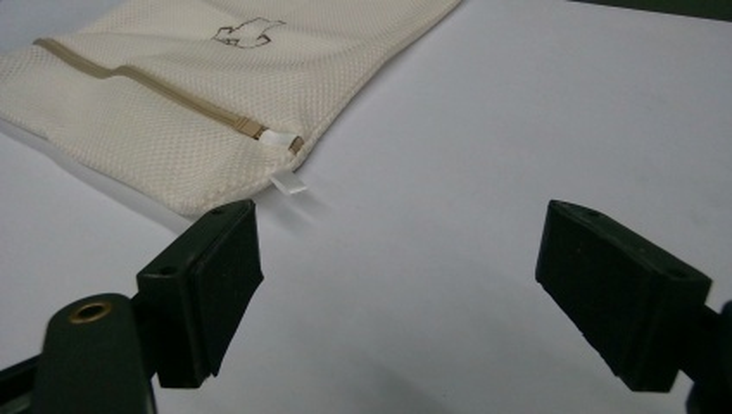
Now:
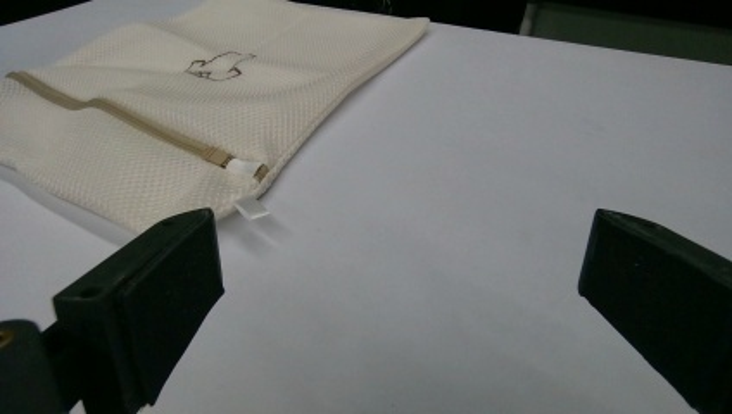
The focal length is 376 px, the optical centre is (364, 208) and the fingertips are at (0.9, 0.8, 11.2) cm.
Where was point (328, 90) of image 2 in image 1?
[364, 58]
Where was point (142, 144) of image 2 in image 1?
[172, 113]
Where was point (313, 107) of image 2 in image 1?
[348, 76]
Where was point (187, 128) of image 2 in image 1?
[218, 97]
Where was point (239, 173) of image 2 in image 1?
[273, 145]
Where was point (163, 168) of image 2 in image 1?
[194, 139]
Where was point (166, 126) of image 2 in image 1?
[196, 96]
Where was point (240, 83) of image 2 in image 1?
[270, 51]
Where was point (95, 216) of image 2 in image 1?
[126, 187]
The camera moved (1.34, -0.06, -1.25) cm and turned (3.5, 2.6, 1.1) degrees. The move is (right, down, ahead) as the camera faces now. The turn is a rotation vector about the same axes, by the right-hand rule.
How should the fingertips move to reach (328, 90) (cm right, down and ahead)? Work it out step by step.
Same point in image 1: (364, 58)
Lens distortion: small
Without the rotation = (364, 58) rotated by (-3.5, -2.6, -1.1) degrees = (345, 84)
Shift in x = 345 - 328 = 17 px
Pixels from centre = 345 - 364 = -19 px
Depth = (focal length * move right - pixels from centre * move ahead) / shift = (376 * 1.34 - (-19) * (-1.25)) / 17 = (503.84 - 23.75) / 17 = 480.09 / 17 = 28.2 cm
Right of the camera = (x - centre x) * depth / focal length = (328 - 364) * 28.2 / 376 = -2.7 cm
Down from the camera = (y - centre y) * depth / focal length = (90 - 208) * 28.2 / 376 = -8.8 cm
From the fingertips = (right, down, depth) - fingertips = (-2.7, -8.8, 28.2) - (0.9, 0.8, 11.2) = (-3.6, -9.6, 17.0) cm
Would closing now pinch that exact spot? no
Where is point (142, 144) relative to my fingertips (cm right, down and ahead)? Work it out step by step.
Same point in image 1: (172, 113)
Lens distortion: small
Without the rotation = (172, 113) rotated by (-3.5, -2.6, -1.1) degrees = (151, 139)
Shift in x = 151 - 142 = 9 px, too small to triangulate
Estimated depth ~ 24.5 cm
Right of the camera = (x - centre x) * depth / focal length = (142 - 364) * 24.5 / 376 = -14.5 cm
Down from the camera = (y - centre y) * depth / focal length = (144 - 208) * 24.5 / 376 = -4.2 cm
From the fingertips = (right, down, depth) - fingertips = (-14.5, -4.2, 24.5) - (0.9, 0.8, 11.2) = (-15.4, -5.0, 13.3) cm
Would closing now pinch that exact spot? no
